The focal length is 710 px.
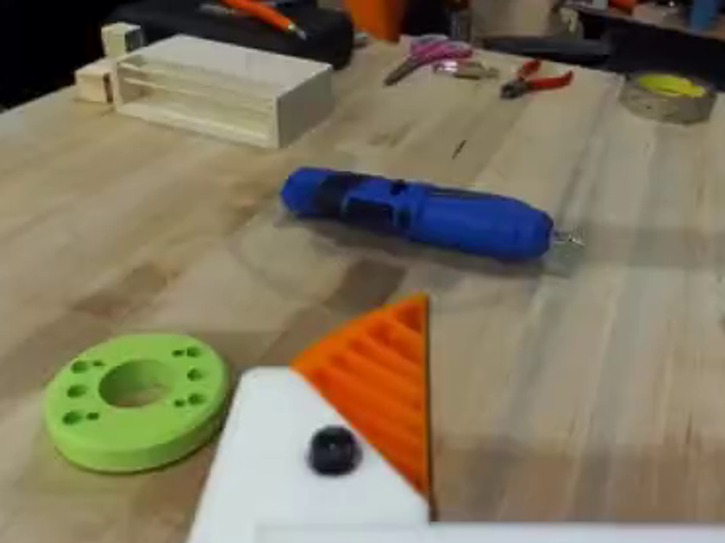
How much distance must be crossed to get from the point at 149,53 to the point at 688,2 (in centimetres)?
200.9

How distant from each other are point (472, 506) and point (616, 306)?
0.206 m

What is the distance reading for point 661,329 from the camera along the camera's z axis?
0.457m

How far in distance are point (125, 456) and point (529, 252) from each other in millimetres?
295

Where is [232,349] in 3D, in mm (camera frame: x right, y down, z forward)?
(-76, 46, 430)

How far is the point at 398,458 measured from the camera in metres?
0.135

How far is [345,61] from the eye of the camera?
86.6 cm

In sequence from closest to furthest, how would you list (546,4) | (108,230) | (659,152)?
(108,230)
(659,152)
(546,4)

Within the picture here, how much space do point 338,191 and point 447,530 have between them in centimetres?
44.8

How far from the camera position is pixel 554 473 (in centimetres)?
35.5

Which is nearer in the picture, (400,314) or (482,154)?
(400,314)

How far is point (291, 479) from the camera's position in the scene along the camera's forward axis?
0.413ft

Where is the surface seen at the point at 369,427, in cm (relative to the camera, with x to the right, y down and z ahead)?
(0.2, 3.1, 14.3)

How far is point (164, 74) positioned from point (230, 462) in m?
0.635

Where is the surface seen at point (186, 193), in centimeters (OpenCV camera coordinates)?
(-14.2, -6.3, 59.1)

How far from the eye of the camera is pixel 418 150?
0.682 meters

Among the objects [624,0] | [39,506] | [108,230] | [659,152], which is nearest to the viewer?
[39,506]

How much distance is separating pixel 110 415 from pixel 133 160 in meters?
0.337

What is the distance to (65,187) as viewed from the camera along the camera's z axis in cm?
59.3

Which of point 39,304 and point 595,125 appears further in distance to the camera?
point 595,125

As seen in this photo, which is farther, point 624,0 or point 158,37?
point 624,0

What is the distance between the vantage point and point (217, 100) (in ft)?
2.253

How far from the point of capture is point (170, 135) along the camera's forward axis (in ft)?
2.265
